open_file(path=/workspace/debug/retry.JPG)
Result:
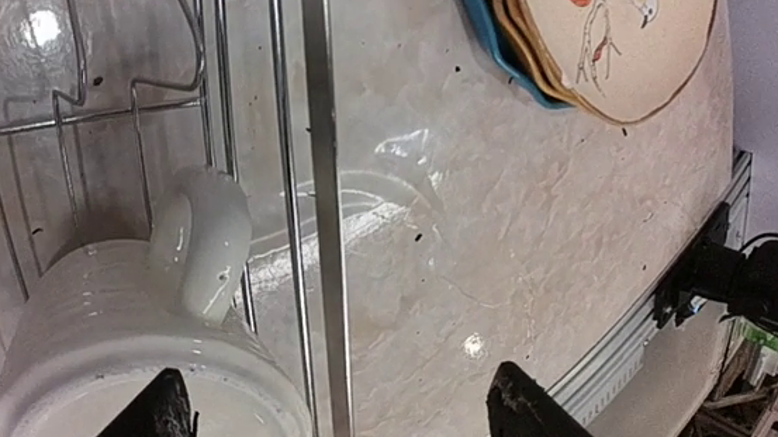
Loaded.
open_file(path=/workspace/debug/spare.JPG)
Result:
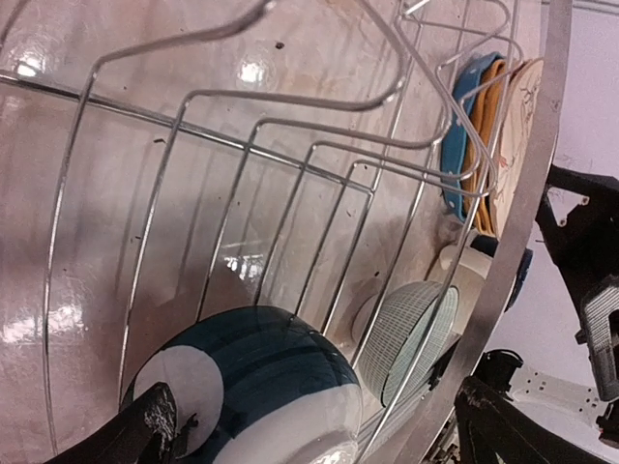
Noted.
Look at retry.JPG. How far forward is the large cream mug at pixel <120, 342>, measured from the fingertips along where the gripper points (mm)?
15 millimeters.

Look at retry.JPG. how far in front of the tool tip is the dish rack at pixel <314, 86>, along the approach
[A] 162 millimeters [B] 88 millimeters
A

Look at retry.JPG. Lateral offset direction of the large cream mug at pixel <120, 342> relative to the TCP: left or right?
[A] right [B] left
B

